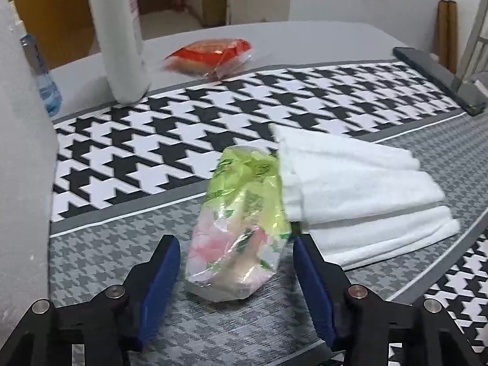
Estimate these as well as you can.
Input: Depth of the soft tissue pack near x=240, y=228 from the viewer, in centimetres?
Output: Roughly 10.9 centimetres.
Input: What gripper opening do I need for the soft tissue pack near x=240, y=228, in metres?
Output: About 0.040 metres, judging by the image.
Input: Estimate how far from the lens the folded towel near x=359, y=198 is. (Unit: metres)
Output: I'd say 0.132 metres.
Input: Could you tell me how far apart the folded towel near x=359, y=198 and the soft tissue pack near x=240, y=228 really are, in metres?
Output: ~0.069 metres
